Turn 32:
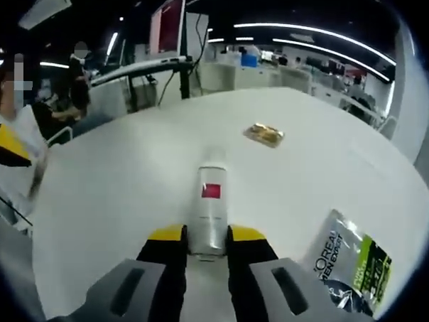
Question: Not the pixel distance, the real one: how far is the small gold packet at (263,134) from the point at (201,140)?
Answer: ~11.3 centimetres

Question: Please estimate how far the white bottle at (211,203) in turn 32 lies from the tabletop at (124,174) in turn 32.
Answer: ~12.7 centimetres

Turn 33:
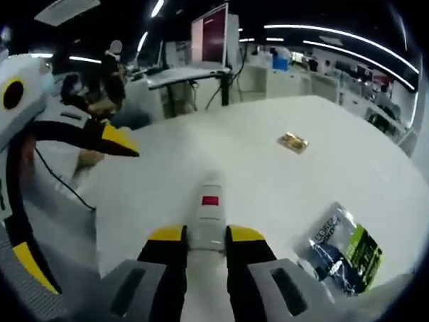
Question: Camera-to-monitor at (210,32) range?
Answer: ~40.0 centimetres

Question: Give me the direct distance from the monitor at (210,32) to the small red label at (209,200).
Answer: ~56.9 centimetres

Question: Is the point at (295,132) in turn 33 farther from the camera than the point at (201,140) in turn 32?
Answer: yes

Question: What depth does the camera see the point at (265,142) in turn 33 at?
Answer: ~32.3 centimetres

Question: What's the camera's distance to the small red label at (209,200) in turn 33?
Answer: ~13.6 centimetres

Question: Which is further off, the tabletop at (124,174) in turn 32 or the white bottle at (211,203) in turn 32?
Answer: the tabletop

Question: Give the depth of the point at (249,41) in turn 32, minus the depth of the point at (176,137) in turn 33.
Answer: 297.9 centimetres

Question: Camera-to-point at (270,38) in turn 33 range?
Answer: ~295.3 centimetres

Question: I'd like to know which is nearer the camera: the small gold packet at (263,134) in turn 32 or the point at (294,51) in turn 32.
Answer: the small gold packet at (263,134) in turn 32

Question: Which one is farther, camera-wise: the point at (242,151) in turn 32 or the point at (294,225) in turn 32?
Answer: the point at (242,151) in turn 32

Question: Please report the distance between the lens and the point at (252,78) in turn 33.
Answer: ~273.8 centimetres

